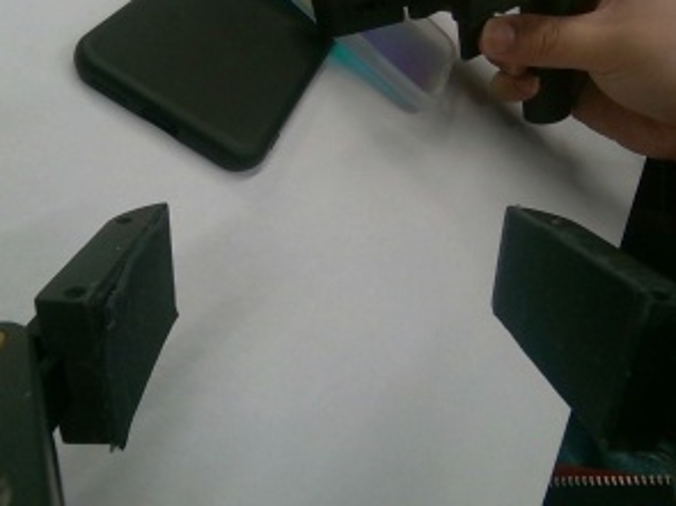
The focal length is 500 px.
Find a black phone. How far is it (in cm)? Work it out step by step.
Location: (205, 56)
Edges: (128, 2), (295, 106)
Size in the image = √((295 - 128)² + (106 - 2)²) = 197 px
True size ≈ 7.7 cm
Distance = focal length · true size / size in the image = 500 · 7.7 / 197 = 19.5 cm
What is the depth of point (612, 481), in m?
0.193
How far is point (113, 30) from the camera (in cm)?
18.3
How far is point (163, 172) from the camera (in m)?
0.172
